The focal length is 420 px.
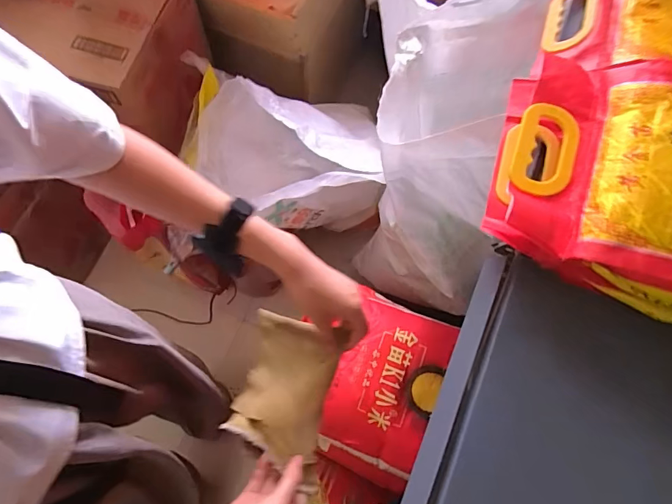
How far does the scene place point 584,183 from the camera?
386 millimetres

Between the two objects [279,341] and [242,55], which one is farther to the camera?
[242,55]

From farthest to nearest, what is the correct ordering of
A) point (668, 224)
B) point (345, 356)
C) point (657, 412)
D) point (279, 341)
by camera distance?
point (345, 356) > point (279, 341) > point (657, 412) > point (668, 224)

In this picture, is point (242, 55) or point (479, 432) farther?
point (242, 55)

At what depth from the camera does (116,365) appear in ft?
1.823

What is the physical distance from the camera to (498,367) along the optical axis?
46.2 centimetres

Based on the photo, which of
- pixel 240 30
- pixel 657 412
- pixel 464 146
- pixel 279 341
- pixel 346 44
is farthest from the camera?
pixel 346 44

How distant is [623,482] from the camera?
0.385 metres

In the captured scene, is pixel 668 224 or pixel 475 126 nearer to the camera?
pixel 668 224

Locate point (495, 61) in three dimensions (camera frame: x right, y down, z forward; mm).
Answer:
(257, -305, 671)

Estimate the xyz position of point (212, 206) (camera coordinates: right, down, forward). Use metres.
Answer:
(-0.116, -0.042, 0.390)

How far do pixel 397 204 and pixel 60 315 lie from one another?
43.3cm

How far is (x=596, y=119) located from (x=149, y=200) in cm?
43.5

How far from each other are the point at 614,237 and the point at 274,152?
32.79 inches

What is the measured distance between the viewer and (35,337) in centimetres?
41.5

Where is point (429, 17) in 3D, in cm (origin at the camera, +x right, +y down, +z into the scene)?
(13.6, -34.1, 60.7)

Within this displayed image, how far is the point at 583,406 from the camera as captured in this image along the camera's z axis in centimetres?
42.1

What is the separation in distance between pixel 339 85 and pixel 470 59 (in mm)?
684

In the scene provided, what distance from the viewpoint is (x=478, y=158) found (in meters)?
0.526

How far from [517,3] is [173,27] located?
64.8cm

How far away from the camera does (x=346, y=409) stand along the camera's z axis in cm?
65.2

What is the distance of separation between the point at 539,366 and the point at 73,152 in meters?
0.474

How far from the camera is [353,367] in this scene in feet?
2.190
